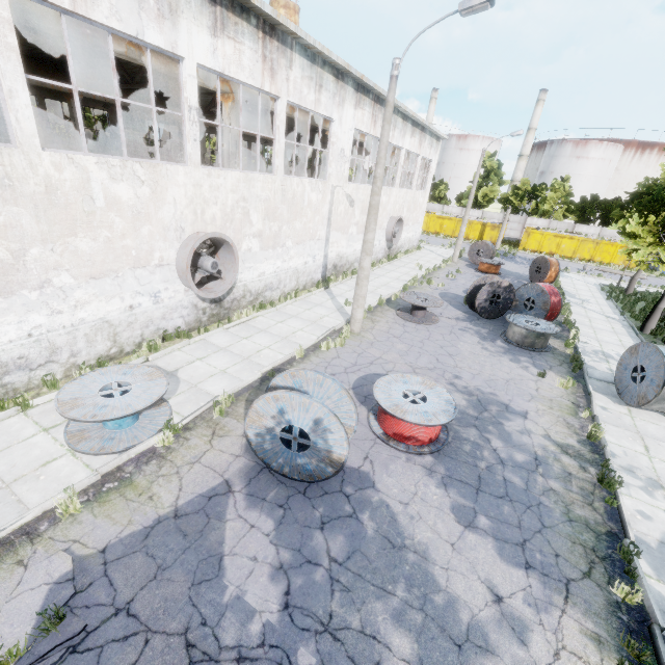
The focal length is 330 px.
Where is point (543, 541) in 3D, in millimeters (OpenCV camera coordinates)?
(3863, 3825, 6074)

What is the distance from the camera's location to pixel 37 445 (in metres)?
6.75

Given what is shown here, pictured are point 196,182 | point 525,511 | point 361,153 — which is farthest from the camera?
point 361,153

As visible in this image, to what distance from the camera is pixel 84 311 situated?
8656 millimetres

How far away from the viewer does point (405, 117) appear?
22188 millimetres

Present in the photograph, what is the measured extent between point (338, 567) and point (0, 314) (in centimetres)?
861

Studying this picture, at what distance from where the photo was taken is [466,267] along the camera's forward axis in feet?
92.1

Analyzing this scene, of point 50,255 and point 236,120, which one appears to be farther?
point 236,120

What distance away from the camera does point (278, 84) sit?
11977 mm

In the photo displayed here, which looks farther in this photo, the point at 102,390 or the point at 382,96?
the point at 382,96

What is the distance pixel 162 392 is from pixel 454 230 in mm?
44950

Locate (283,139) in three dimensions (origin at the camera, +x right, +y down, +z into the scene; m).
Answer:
(-1.93, -7.53, 12.99)

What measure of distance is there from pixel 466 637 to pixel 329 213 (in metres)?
16.8

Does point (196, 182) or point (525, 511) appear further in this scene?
point (196, 182)

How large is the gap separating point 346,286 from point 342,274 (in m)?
1.84

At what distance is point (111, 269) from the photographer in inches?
352

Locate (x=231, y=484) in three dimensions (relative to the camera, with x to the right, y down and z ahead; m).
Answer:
(-1.96, 2.94, 6.42)

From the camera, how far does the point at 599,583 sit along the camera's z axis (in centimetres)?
551

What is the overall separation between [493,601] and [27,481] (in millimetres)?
8139

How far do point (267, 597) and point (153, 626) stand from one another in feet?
4.85

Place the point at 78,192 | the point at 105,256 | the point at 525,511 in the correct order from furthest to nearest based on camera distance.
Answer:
the point at 105,256 → the point at 78,192 → the point at 525,511

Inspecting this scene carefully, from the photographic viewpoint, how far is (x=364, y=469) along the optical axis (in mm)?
7141

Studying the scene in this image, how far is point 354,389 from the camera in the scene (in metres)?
9.84
